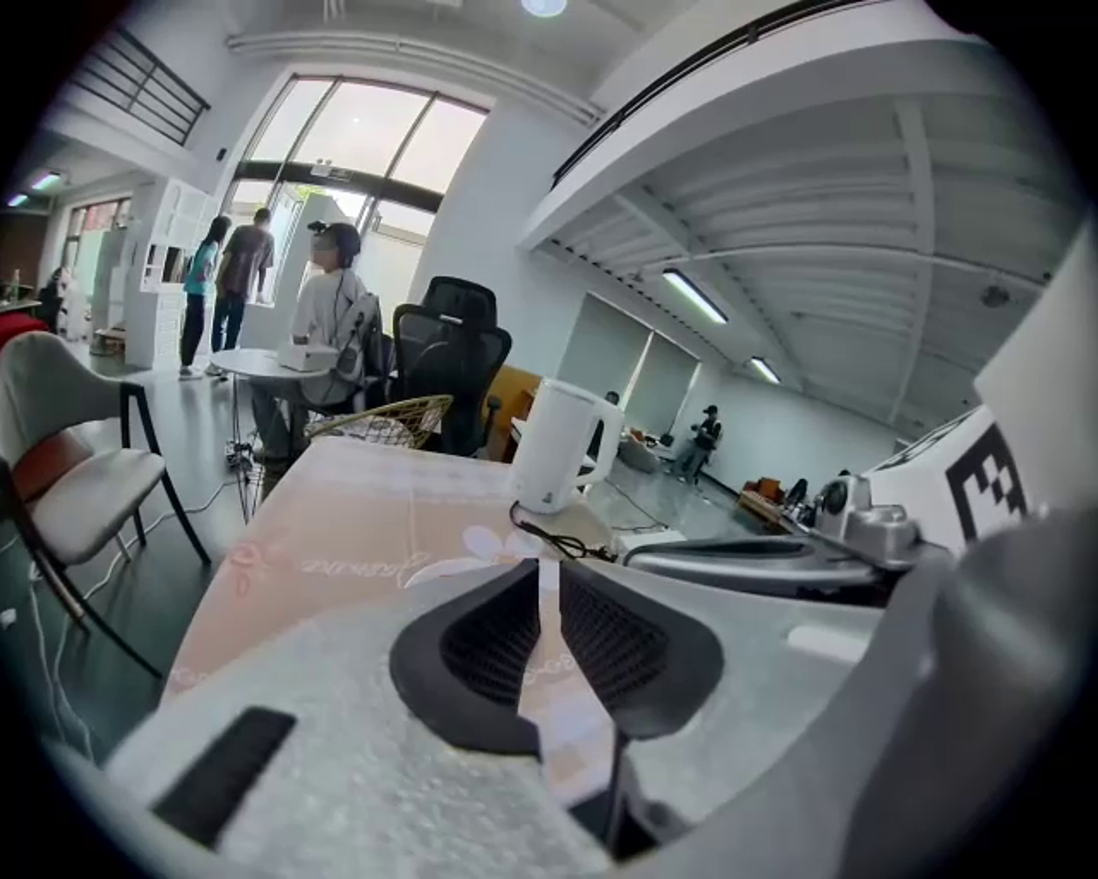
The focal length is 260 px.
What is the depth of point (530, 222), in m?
2.85
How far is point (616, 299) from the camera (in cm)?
404.4
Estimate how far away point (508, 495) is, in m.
0.54
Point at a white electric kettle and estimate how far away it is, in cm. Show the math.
Position in the image: (558, 443)
Endpoints: (521, 438), (612, 468)
Apparent span = sqrt((612 - 521)**2 + (468 - 438)**2) = 96 px
Actual span ~ 18.6 cm
Distance from the camera = focal length * actual span / apparent span = 260 * 18.6 / 96 = 50.4 cm
